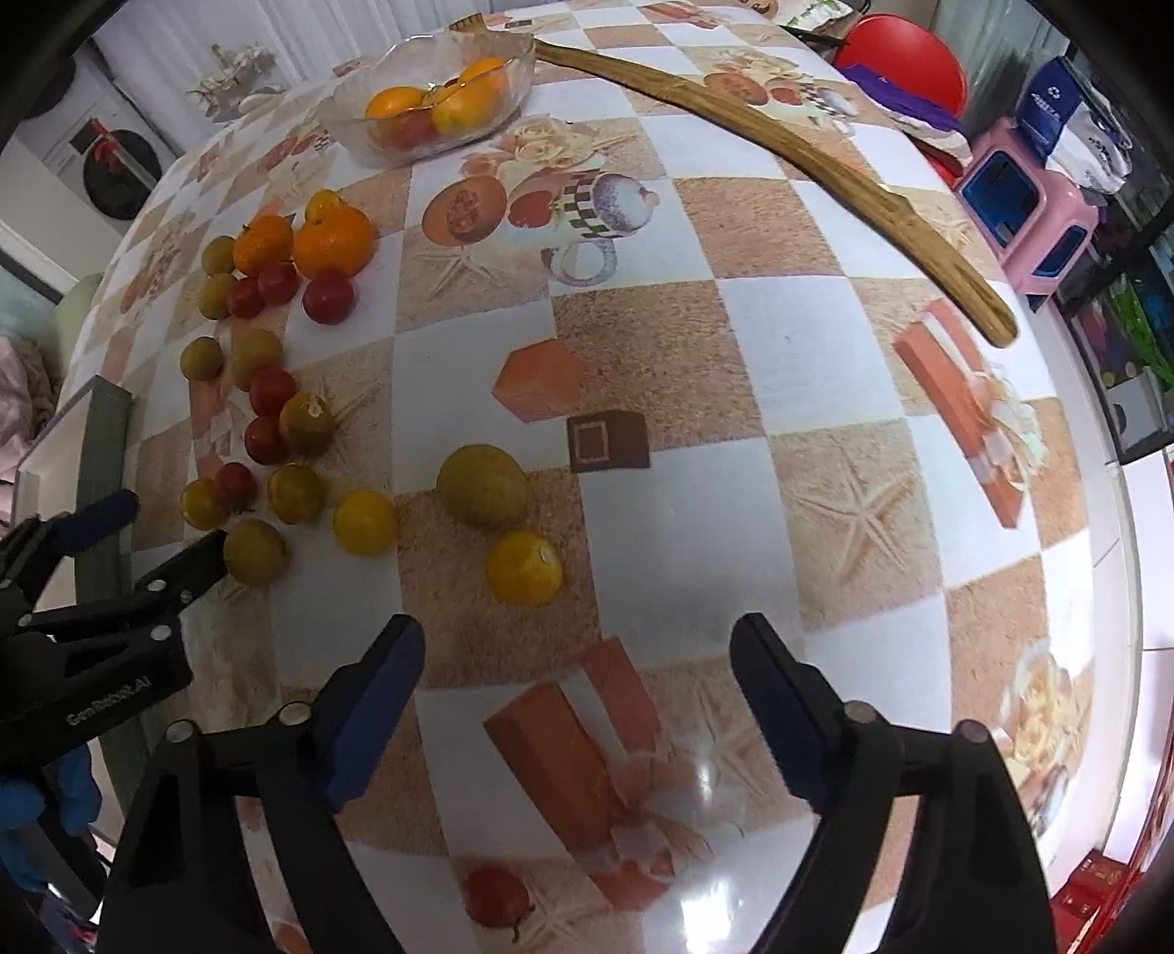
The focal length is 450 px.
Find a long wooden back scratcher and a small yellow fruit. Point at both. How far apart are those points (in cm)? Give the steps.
Long wooden back scratcher: at (886, 210), depth ≈ 14.2 cm
Small yellow fruit: at (523, 568), depth ≈ 12.4 cm
Offset across the image ≈ 22.5 cm
Depth offset = 14.2 − 12.4 = 1.8 cm
Distance = √(offset across the image² + depth offset²) = √(22.5² + 1.8²) = 22.6 cm
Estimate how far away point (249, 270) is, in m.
0.17
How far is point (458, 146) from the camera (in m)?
0.19
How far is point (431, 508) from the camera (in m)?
0.15
